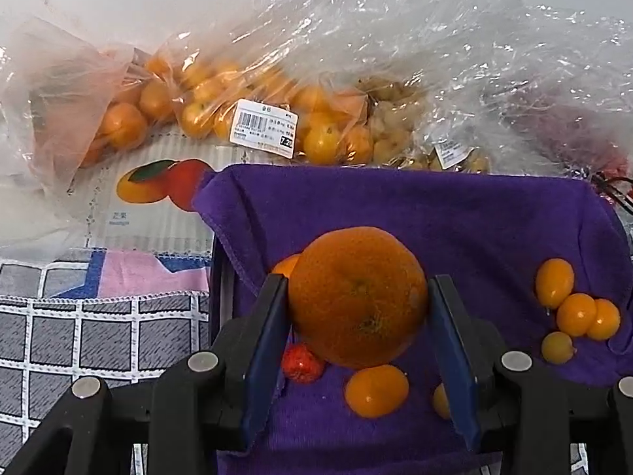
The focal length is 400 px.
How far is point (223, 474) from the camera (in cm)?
14.7
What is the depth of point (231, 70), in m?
0.298
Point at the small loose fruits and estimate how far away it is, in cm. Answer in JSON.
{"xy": [579, 310], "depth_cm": 24.9}
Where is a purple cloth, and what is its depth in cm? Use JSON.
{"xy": [430, 213], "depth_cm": 31.2}
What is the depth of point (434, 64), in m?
0.322
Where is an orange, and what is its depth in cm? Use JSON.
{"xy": [358, 297], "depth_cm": 10.2}
